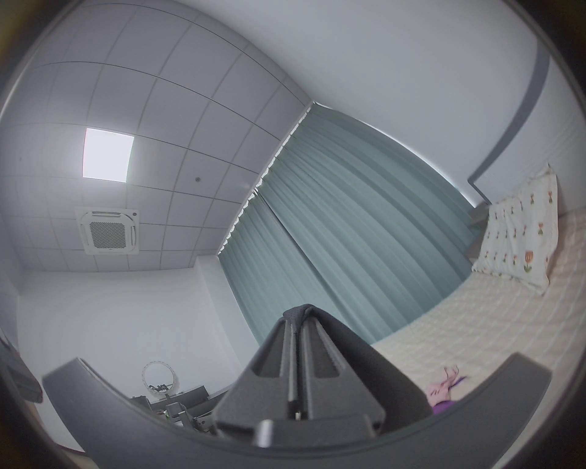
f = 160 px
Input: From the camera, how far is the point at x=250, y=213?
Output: Maybe 257 centimetres.
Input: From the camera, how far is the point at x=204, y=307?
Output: Maybe 257 centimetres.
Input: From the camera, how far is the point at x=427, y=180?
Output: Maybe 111 centimetres.
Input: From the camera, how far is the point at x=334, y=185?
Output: Maybe 167 centimetres.
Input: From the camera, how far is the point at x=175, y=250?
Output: Maybe 246 centimetres.
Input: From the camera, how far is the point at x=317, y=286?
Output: Maybe 172 centimetres.
